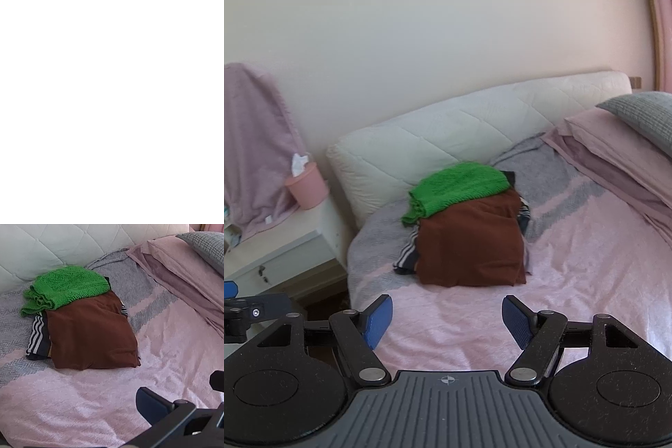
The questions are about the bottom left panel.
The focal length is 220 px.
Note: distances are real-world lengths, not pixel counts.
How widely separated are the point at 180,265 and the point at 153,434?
95.9 cm

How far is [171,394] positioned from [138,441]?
23.90 inches

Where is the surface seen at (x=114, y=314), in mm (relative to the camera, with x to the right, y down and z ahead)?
(9, -67, 693)

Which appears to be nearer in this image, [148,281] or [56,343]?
[56,343]

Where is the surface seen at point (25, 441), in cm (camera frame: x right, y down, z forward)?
(-19.7, 25.7, 44.3)

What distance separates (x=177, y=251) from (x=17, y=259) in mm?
712

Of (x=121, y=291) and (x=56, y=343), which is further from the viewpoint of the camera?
(x=121, y=291)

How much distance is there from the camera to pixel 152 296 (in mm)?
900

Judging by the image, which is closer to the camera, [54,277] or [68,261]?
[54,277]

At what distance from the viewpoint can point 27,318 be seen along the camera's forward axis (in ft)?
2.25

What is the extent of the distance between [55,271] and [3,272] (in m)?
0.20

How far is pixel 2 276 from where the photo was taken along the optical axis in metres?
0.72

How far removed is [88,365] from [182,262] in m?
0.65

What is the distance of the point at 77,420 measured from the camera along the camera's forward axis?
1.638ft

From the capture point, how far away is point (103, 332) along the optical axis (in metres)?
0.63

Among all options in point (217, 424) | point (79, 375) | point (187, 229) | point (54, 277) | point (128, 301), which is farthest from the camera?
point (187, 229)

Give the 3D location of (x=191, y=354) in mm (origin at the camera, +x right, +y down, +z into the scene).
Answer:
(292, 66, 750)

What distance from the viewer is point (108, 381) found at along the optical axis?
1.952ft

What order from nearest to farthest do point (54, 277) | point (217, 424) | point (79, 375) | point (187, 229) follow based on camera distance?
point (217, 424), point (79, 375), point (54, 277), point (187, 229)

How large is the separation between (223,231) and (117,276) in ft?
4.59

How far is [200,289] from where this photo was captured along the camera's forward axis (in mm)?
858

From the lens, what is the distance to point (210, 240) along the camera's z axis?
2.756 ft

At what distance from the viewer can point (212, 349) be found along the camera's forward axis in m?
0.79
